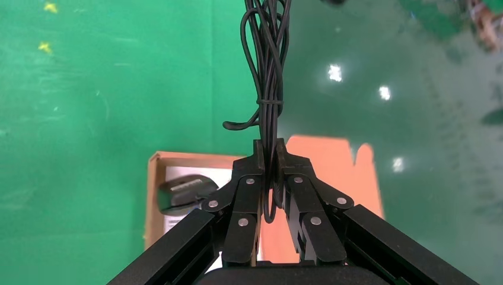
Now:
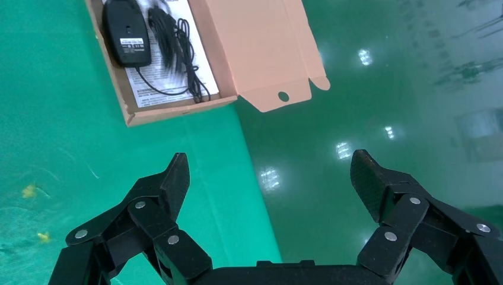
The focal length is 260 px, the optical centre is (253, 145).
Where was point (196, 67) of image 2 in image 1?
hidden
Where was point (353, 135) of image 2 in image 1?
out of view
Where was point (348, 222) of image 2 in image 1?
out of view
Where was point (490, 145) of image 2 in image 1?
out of view
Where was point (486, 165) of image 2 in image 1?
out of view
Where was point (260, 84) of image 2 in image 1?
out of view
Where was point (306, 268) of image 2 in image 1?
on the gripper
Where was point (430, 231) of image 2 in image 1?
on the gripper
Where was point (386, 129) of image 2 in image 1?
out of view
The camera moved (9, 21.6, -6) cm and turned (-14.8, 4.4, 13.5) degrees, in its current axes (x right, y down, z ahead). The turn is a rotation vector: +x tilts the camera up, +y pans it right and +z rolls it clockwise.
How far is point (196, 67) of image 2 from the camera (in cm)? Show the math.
Match in image 1: hidden, so can't triangulate
Depth by eye ≈ 45.9 cm
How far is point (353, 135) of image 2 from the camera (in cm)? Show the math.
Match in image 1: out of view, so can't triangulate
Depth by eye ≈ 69.6 cm
